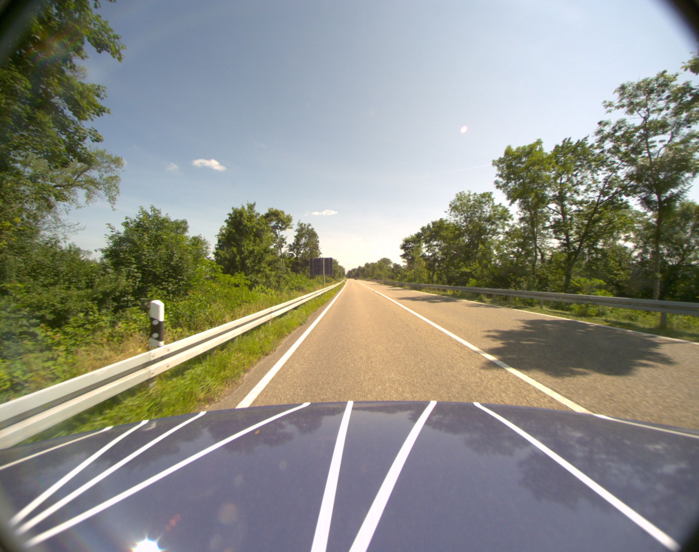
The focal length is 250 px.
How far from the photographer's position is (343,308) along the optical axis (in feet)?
43.2

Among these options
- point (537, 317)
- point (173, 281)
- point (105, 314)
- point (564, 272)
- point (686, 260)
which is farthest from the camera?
point (686, 260)

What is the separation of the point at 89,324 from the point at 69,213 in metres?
28.6

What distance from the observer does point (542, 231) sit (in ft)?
71.3

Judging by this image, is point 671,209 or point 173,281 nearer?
point 173,281

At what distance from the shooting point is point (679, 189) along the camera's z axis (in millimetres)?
12847

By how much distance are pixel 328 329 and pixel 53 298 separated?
911 centimetres

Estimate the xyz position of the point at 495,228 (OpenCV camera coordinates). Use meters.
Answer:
(17.75, -6.19, 30.12)

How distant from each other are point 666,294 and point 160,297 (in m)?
44.2

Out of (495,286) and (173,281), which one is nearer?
(173,281)

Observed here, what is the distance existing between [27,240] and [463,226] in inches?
1343

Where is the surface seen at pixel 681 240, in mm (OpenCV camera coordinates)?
(29393, -3352, 21797)

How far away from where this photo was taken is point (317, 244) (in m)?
43.5

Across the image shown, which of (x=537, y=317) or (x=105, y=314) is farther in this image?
(x=537, y=317)

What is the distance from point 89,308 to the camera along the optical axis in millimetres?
7509

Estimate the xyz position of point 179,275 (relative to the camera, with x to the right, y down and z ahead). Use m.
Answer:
(-7.72, -0.13, 11.08)

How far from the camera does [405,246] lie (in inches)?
2158

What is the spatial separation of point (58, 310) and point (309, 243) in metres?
34.9

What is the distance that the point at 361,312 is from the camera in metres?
11.6

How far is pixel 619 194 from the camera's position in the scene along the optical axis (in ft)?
56.0

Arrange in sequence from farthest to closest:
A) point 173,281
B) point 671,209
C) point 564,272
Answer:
point 564,272, point 671,209, point 173,281

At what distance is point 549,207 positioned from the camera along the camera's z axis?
1954 cm

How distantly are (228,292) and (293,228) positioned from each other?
31.1 m
